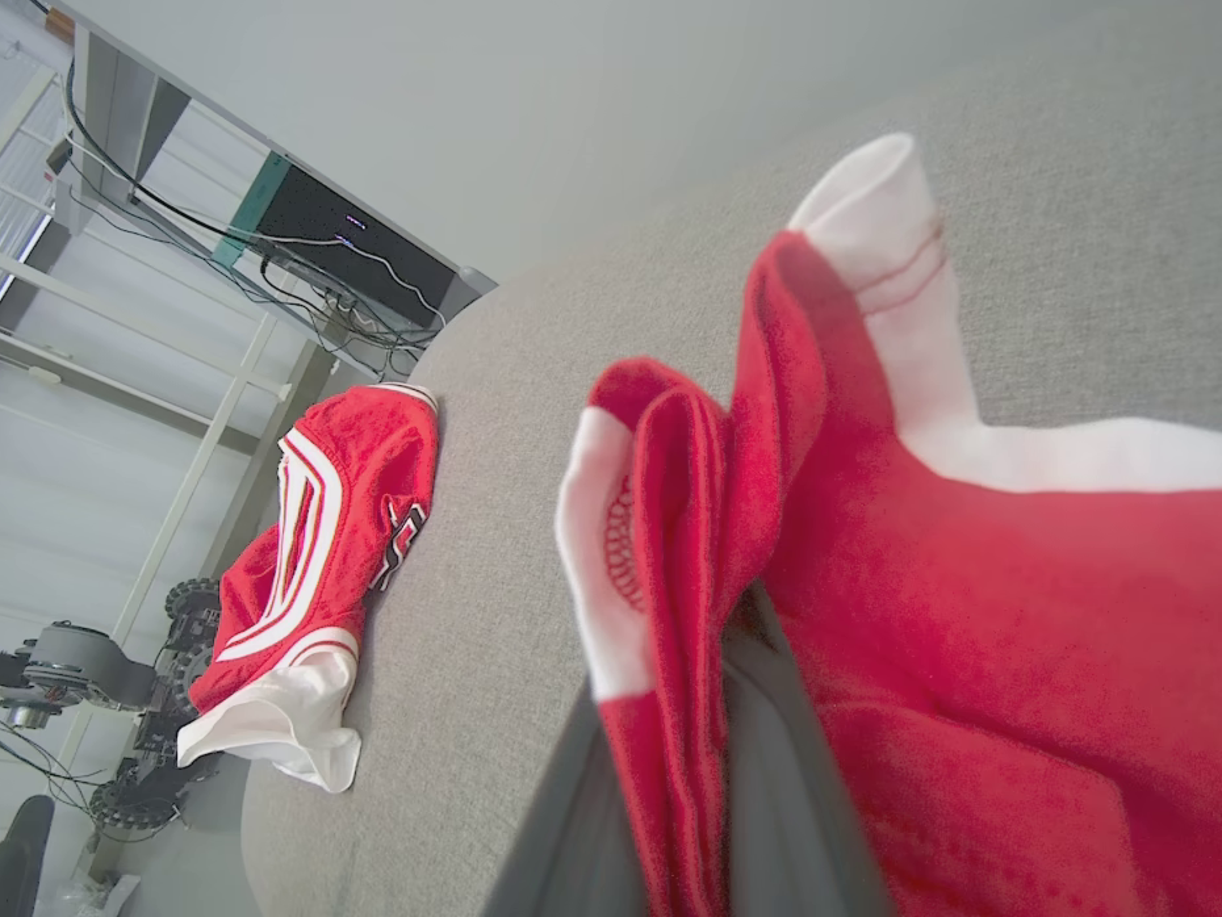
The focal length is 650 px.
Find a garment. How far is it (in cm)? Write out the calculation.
Pixel: (356, 468)
Edges: (264, 759), (371, 385)
Size in the image = sqrt((371 - 264)^2 + (759 - 385)^2) = 389 px
Physical size: about 24.1 cm
Distance from the camera = focal length * physical size / size in the image = 650 * 24.1 / 389 = 40.3 cm
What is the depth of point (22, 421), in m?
1.78
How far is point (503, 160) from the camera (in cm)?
77.5
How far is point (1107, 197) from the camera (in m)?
0.20
